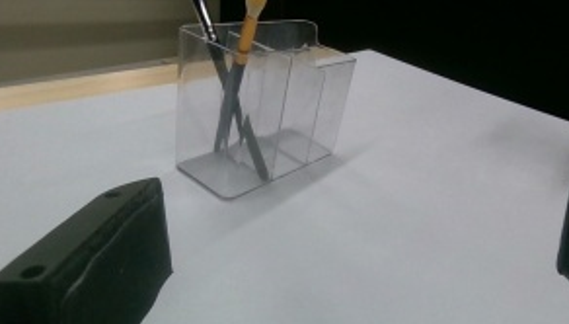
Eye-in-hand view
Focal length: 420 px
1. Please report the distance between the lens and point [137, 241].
approx. 3.1 inches
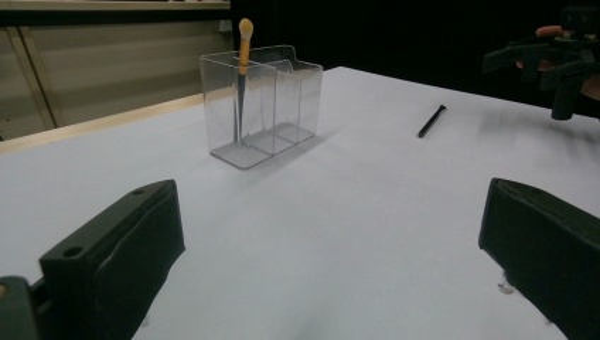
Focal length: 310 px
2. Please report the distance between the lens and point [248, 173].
approx. 11.9 inches
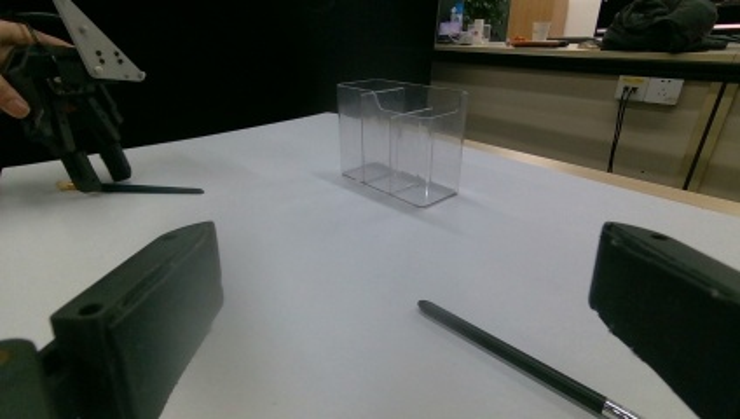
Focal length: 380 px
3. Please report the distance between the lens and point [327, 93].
approx. 44.9 inches
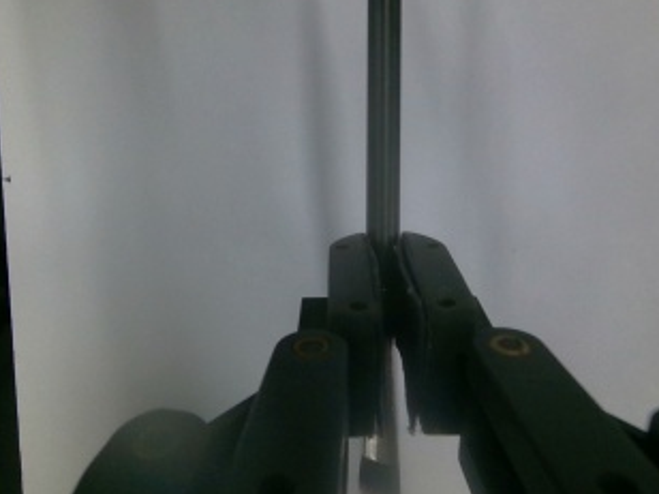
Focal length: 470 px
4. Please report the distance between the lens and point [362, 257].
approx. 3.7 inches
